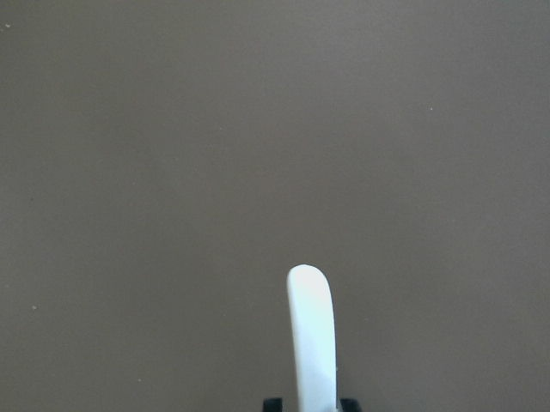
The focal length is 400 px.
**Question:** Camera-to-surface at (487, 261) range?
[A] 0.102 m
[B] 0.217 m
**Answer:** B

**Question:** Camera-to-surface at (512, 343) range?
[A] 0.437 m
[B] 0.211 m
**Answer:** B

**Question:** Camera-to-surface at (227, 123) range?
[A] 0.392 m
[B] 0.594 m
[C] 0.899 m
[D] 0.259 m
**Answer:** D

